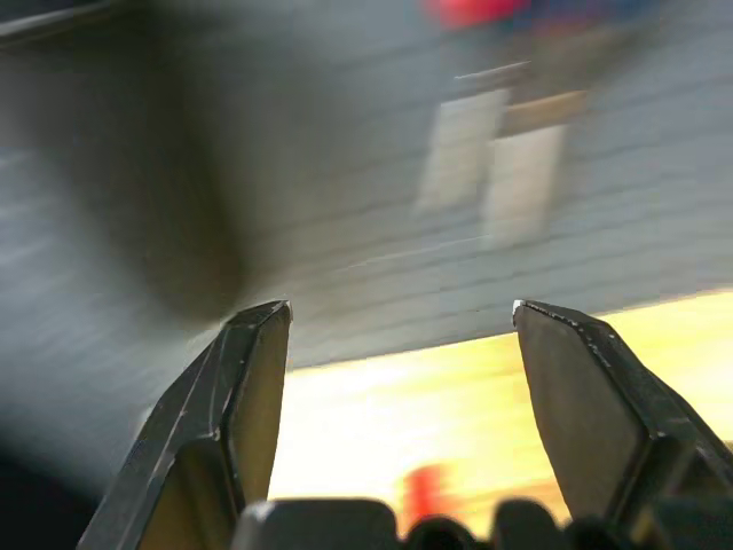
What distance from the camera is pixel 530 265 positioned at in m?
0.268

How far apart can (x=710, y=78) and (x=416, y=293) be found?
177 millimetres

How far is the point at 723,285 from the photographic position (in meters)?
0.283

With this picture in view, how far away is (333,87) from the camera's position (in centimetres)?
19.3

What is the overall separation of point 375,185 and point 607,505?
0.182m

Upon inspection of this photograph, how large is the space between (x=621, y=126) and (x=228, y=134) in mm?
181

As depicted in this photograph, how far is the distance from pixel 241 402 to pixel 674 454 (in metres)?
0.061

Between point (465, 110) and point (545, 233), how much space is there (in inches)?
3.59

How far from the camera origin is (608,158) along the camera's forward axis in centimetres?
21.7

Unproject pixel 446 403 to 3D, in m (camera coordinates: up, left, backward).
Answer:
(-0.084, -0.053, -0.302)

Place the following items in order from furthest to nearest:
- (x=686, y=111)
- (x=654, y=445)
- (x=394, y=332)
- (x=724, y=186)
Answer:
1. (x=394, y=332)
2. (x=724, y=186)
3. (x=686, y=111)
4. (x=654, y=445)

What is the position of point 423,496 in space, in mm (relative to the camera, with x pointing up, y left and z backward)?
(-129, -34, -266)

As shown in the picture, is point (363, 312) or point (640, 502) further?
point (363, 312)

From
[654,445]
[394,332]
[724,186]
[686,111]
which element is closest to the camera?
[654,445]

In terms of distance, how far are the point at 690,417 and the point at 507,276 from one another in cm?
21.6

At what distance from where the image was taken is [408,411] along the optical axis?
30.6cm

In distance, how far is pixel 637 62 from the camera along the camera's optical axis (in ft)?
0.606

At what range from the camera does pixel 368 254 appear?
262 millimetres

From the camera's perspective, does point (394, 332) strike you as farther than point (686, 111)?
Yes

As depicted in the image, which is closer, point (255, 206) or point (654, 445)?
point (654, 445)

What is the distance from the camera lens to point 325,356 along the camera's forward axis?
333 millimetres

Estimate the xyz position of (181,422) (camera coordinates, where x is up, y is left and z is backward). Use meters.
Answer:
(-0.020, 0.026, -0.063)

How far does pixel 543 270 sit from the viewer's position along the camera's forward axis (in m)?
0.271
